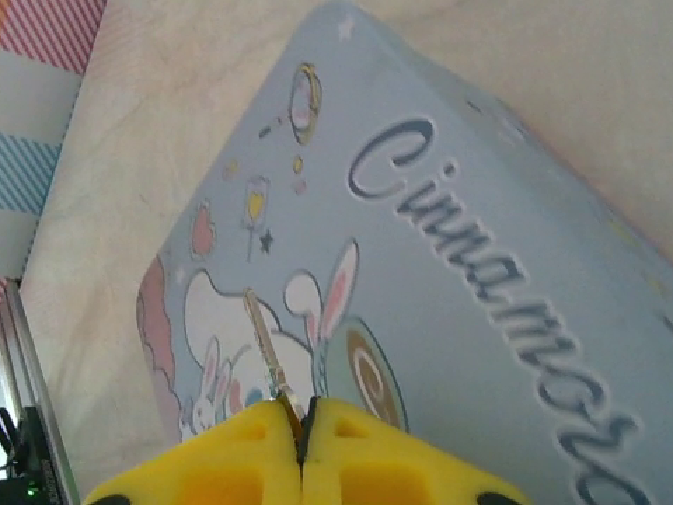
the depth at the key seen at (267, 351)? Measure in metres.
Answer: It's roughly 0.13 metres from the lens.
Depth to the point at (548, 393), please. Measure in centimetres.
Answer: Close to 9 centimetres.
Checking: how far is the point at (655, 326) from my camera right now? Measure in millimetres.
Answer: About 78 millimetres.
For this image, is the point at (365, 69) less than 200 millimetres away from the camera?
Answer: yes
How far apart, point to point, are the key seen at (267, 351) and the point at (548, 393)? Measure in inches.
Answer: Approximately 3 inches.
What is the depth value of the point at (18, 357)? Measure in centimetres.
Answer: 55 centimetres or so.
